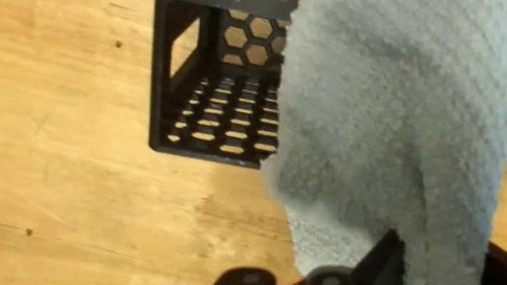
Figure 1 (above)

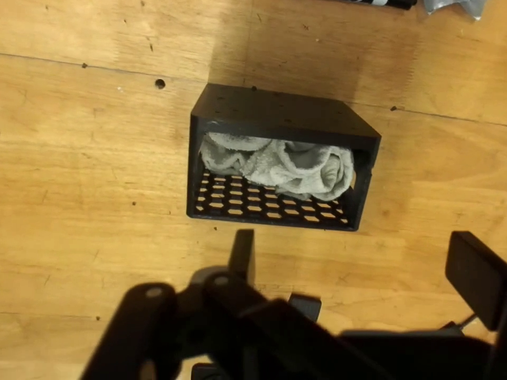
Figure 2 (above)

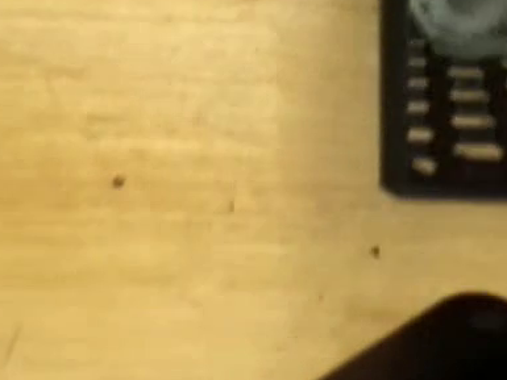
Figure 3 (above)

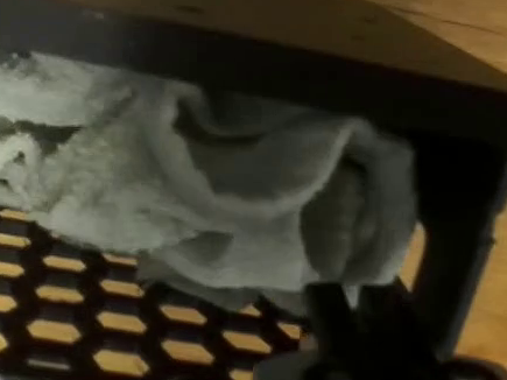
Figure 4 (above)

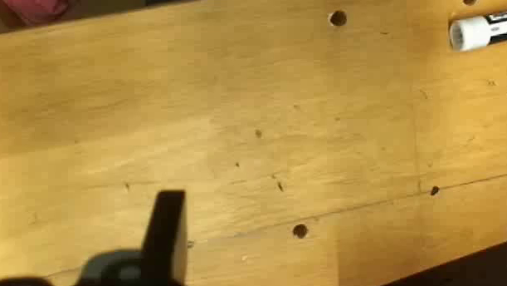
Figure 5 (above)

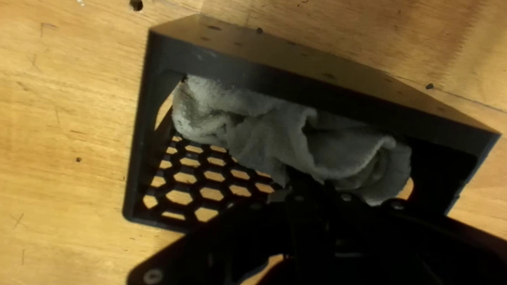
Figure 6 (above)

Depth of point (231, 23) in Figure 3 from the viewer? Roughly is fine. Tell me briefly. Depth: 323 millimeters.
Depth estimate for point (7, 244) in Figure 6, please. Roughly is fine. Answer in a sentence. The depth is 279 millimeters.
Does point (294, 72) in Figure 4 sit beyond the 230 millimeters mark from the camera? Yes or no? no
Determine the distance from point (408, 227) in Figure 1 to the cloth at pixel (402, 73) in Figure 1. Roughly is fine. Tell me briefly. ~44 millimeters
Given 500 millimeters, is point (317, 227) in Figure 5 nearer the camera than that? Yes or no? yes
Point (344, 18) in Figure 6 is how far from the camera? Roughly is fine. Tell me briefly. Looks like 235 millimeters.
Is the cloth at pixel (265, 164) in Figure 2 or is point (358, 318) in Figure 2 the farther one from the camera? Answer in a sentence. Point (358, 318) in Figure 2, it's more distant.
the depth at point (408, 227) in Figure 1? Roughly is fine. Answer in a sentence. It's 146 millimeters away.
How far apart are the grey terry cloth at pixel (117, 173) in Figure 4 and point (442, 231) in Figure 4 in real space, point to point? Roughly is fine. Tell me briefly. Approximately 72 millimeters.
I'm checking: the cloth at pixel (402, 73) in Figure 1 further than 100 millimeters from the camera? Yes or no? yes
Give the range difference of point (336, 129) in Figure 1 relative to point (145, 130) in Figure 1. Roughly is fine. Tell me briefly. Approximately -237 millimeters.
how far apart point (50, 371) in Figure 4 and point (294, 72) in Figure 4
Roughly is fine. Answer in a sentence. They're about 79 millimeters apart.
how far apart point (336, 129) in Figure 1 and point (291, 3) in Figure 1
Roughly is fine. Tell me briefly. 81 millimeters or so.
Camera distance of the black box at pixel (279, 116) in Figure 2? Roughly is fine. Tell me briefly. Estimated at 293 millimeters.
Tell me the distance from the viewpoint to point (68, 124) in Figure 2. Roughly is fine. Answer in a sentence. The camera is 399 millimeters from point (68, 124) in Figure 2.
